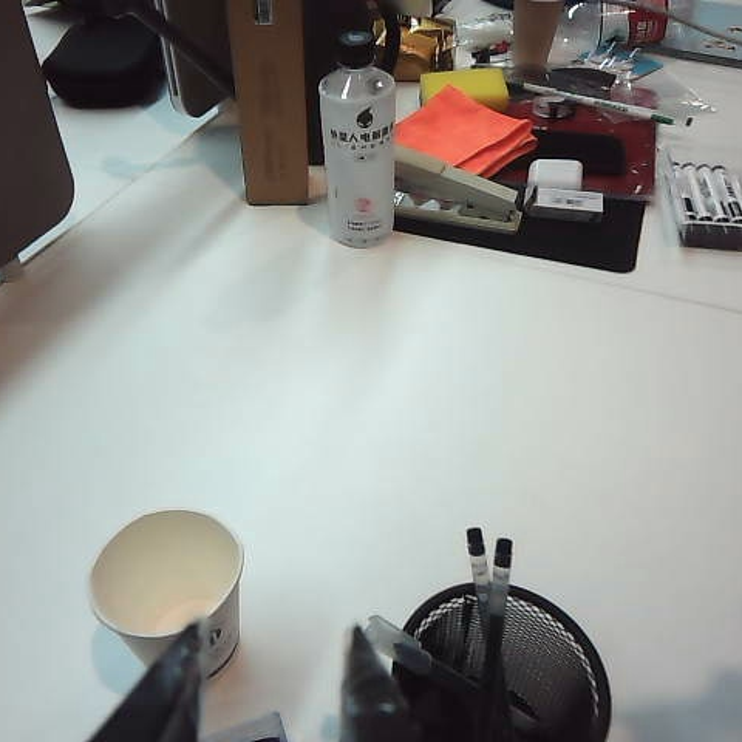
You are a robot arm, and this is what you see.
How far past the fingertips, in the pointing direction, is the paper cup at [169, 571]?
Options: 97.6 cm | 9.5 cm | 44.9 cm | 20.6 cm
20.6 cm
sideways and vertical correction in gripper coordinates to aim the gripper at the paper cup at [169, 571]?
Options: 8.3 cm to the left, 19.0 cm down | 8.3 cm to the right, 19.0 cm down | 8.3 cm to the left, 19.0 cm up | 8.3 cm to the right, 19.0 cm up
8.3 cm to the left, 19.0 cm down
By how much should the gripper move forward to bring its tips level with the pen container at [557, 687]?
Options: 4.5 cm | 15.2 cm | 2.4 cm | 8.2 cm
15.2 cm
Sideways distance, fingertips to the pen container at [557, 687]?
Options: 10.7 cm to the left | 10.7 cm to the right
10.7 cm to the right
